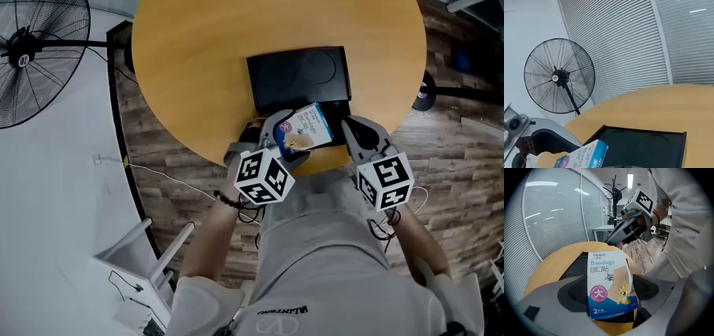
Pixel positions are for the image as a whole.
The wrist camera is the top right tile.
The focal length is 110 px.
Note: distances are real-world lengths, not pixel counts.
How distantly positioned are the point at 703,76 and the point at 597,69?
1.072 meters

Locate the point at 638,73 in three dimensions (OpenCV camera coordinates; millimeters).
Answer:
(265, -103, 1049)

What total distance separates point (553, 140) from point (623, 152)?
148mm

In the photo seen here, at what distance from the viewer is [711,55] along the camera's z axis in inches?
24.36

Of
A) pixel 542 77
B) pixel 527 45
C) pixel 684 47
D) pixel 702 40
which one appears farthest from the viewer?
pixel 527 45

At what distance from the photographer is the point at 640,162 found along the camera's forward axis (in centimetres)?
18.3

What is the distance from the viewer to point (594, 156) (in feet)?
0.414

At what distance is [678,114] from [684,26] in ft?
2.119

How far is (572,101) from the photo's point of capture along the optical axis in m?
1.267

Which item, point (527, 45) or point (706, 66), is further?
point (527, 45)

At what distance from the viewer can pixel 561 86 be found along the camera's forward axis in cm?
123.0

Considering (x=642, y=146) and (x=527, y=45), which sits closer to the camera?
(x=642, y=146)

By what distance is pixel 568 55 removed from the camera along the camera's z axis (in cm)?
116.6

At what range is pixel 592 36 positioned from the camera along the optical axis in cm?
126.6

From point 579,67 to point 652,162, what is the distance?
1132mm

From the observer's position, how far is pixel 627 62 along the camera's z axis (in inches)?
42.81

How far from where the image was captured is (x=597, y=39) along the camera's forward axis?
1.228 metres

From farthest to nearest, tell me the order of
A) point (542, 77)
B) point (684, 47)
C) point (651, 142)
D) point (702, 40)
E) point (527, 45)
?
point (527, 45) > point (542, 77) > point (684, 47) > point (702, 40) > point (651, 142)

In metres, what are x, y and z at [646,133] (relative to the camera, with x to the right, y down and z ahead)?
(0.093, 0.121, 0.255)

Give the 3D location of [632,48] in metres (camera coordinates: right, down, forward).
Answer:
(0.197, -0.319, 1.013)

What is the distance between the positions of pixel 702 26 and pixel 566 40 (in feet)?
3.702

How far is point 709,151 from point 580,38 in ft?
4.966
